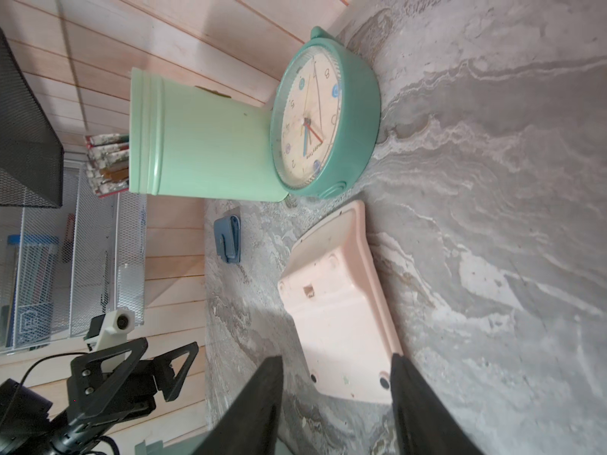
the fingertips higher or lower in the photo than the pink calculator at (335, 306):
lower
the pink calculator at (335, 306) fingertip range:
4.4 inches
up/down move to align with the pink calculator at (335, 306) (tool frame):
down by 2.3 inches
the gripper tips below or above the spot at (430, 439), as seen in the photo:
above
